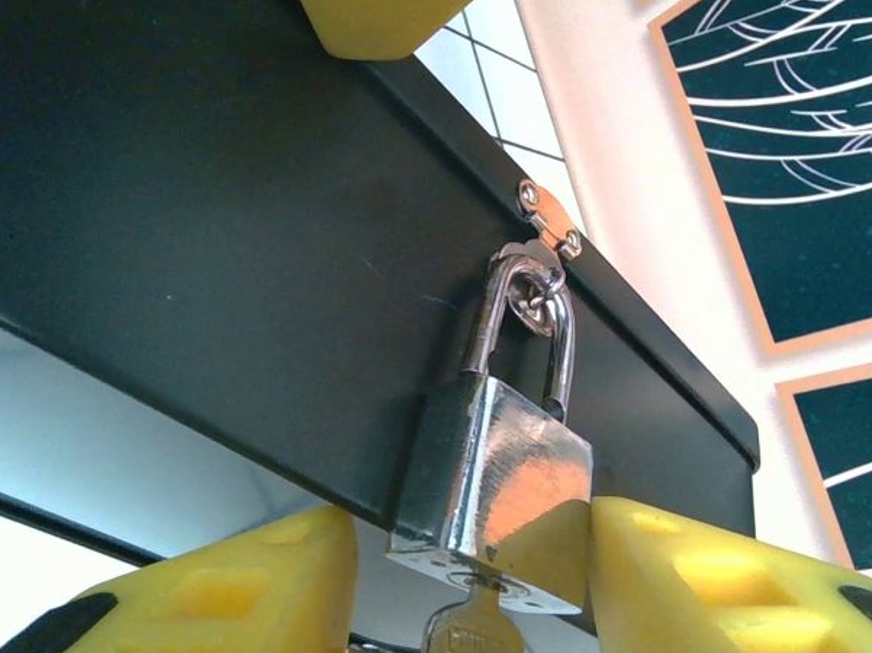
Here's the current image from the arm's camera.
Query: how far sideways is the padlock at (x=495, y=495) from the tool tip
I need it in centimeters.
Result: Right 0.4 centimeters.
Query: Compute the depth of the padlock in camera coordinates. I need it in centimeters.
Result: 8.4 centimeters.
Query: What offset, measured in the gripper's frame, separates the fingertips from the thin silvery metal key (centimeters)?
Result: Right 0.1 centimeters, down 0.6 centimeters, back 1.3 centimeters.
